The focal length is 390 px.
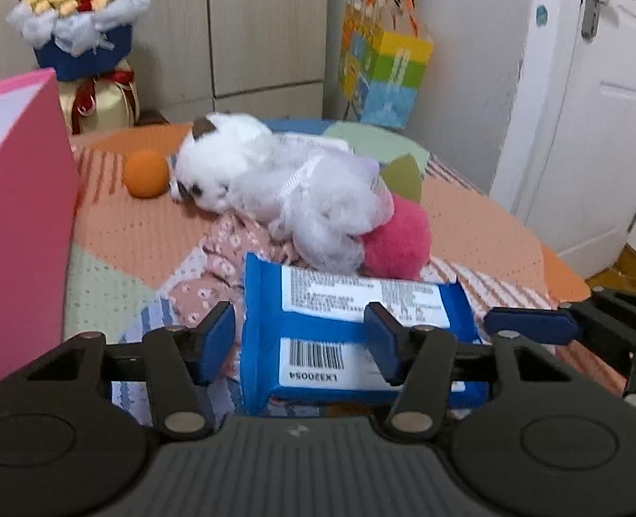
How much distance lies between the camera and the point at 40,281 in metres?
0.17

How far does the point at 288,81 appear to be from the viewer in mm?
1016

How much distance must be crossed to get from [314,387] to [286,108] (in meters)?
1.04

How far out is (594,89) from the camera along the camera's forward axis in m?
0.59

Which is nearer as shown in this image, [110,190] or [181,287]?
[181,287]

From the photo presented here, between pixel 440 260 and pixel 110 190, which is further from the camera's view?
pixel 110 190

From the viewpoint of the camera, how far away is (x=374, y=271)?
22.7cm

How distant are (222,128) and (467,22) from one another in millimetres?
568

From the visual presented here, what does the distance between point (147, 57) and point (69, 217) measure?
28.37 inches

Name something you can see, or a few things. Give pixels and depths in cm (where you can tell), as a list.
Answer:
- orange ball [147, 174]: 28.3 cm
- blue soft pack [344, 315]: 18.1 cm
- pink pompom [396, 237]: 21.9 cm
- white mesh puff [333, 211]
- white plush dog [250, 164]

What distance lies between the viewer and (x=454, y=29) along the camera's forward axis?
0.60m

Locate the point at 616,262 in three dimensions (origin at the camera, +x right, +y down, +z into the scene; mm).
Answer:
(1219, 55, 1232)

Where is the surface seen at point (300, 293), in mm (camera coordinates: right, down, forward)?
(-8, 16, 181)

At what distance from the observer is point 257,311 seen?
0.17 meters

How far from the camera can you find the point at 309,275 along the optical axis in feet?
0.62

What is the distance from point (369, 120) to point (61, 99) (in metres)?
0.61

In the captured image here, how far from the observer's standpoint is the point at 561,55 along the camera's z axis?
51.2 centimetres

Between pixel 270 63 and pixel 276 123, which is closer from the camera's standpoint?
pixel 276 123
